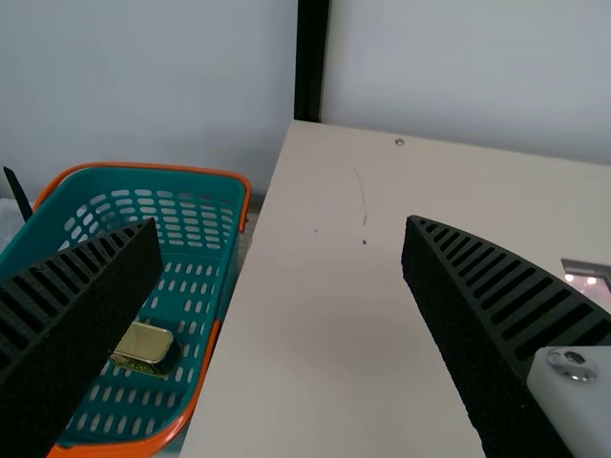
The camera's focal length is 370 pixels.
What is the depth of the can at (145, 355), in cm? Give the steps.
True span: about 6.8 cm
Opposite edges: (140, 372), (155, 326)
Apparent span = sqrt((155 - 140)^2 + (372 - 326)^2) = 48 px
Depth = focal length * true span / apparent span = 370 * 6.8 / 48 = 52.4 cm
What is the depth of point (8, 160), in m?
0.827
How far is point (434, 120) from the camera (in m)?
0.594
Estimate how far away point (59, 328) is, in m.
0.080
